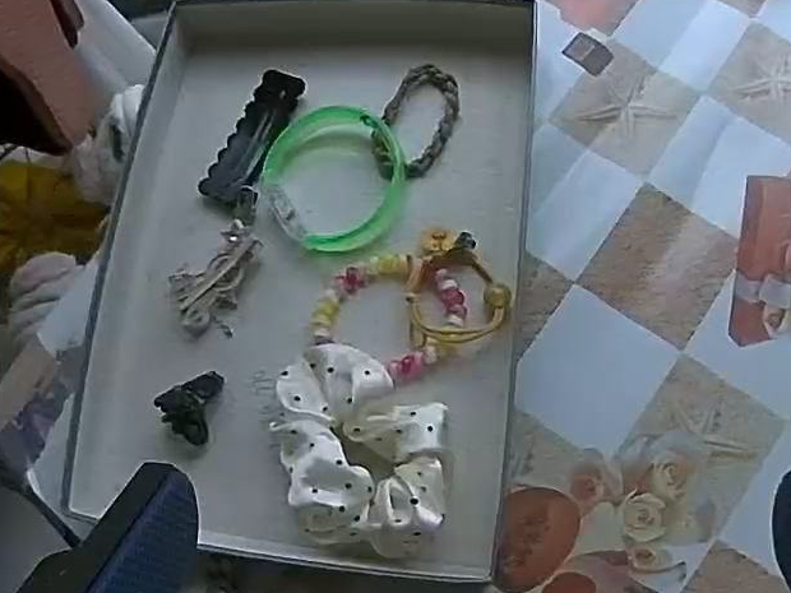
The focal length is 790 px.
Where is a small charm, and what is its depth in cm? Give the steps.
Location: (200, 292)
Edge pixels: (191, 334), (228, 224)
Size in the image = √((228 - 191)² + (334 - 224)²) = 116 px
True size ≈ 6.0 cm
Distance = focal length × true size / size in the image = 790 × 6.0 / 116 = 40.9 cm
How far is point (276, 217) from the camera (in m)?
0.404
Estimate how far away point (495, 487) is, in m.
0.332
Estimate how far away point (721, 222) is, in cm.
39.6
